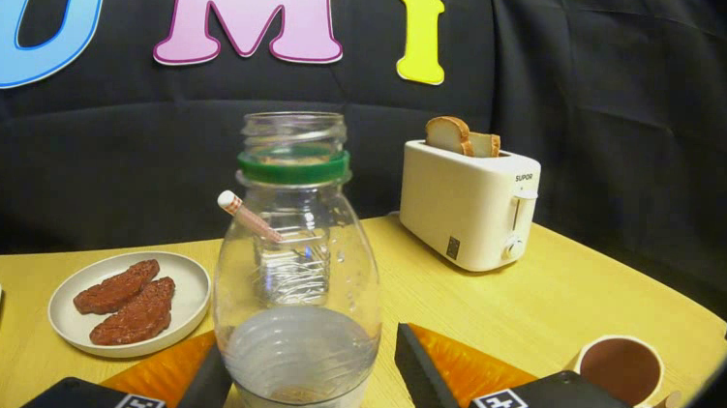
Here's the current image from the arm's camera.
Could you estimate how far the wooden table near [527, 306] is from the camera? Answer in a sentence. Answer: Judging by eye, the wooden table near [527, 306] is 321 mm from the camera.
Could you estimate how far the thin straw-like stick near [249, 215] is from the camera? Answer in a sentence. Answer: Judging by eye, the thin straw-like stick near [249, 215] is 91 mm from the camera.
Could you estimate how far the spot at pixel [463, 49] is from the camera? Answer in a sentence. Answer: Judging by eye, the spot at pixel [463, 49] is 795 mm from the camera.
